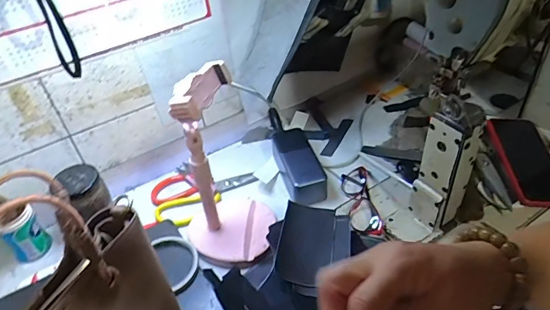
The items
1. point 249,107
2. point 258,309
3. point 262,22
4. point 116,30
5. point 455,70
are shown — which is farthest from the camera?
point 249,107

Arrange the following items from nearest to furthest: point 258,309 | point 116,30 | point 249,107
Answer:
point 258,309
point 116,30
point 249,107

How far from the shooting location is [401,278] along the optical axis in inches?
9.20

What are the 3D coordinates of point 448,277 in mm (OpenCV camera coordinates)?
(100, 70, 238)

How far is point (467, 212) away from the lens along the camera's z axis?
0.560 m

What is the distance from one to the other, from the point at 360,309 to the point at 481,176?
451 millimetres

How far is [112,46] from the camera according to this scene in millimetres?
567

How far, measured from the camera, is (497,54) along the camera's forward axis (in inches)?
16.34

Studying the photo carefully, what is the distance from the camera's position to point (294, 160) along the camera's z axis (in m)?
0.620

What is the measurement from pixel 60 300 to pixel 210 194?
237 millimetres

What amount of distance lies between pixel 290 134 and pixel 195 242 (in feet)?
0.768

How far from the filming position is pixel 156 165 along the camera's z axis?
0.710 meters

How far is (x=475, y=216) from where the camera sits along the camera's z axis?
543 mm

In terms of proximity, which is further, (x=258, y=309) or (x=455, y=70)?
(x=258, y=309)

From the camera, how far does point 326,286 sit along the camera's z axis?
0.837 ft

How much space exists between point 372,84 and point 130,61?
1.493ft

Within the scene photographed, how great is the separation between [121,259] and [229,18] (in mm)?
402

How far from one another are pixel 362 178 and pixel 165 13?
380mm

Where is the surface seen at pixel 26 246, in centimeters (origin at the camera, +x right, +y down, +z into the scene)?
(-34.6, 12.7, 57.5)

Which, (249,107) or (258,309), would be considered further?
(249,107)

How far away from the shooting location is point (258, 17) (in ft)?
2.063

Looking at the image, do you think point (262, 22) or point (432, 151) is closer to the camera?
point (432, 151)

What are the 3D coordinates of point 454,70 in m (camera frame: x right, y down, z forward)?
(0.180, -0.085, 0.416)
